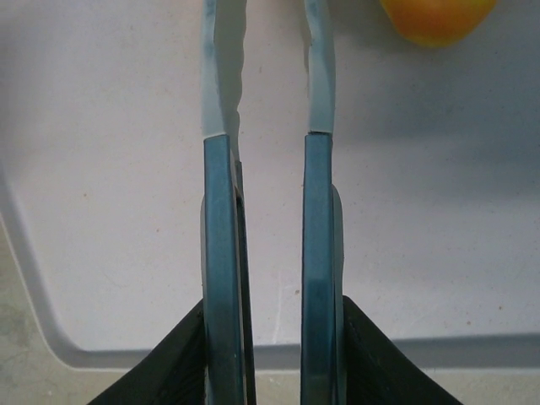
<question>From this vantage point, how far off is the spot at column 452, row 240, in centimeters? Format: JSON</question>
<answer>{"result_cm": 13.8}</answer>
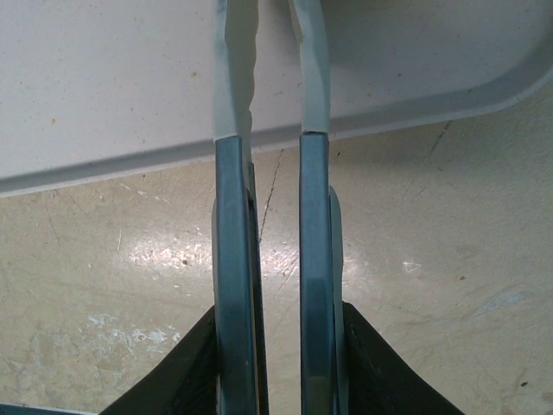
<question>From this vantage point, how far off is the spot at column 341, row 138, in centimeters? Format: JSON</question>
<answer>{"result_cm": 15.2}</answer>
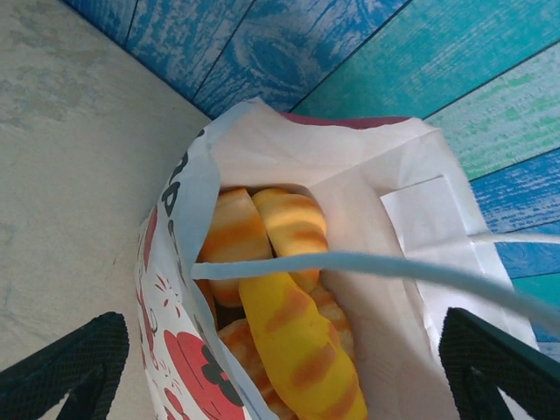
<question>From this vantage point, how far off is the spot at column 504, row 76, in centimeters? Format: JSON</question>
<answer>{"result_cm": 27.4}</answer>
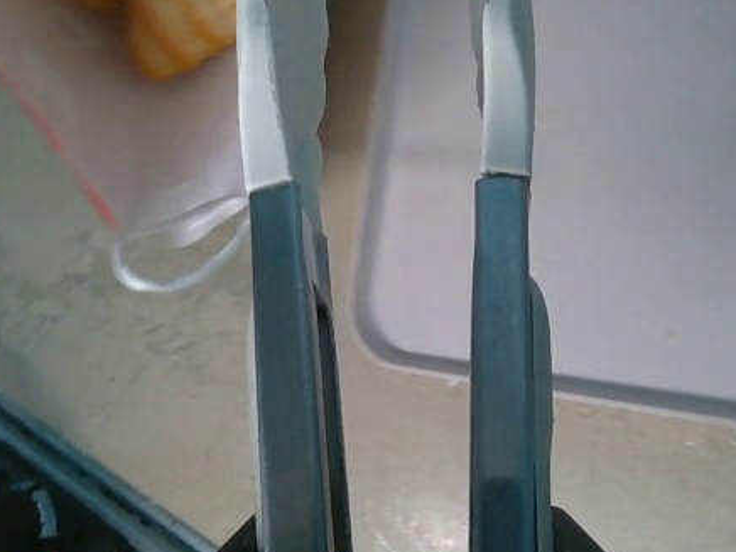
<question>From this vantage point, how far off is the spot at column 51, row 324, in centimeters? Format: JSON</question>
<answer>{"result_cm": 52.3}</answer>
